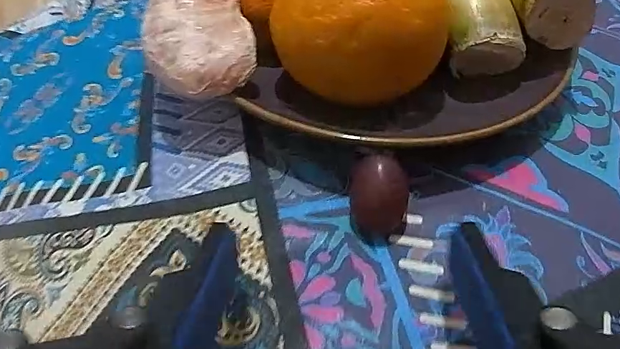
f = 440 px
The estimated width of the small dark red fruit is 19 millimetres.
The range from the camera to the small dark red fruit is 140 millimetres.
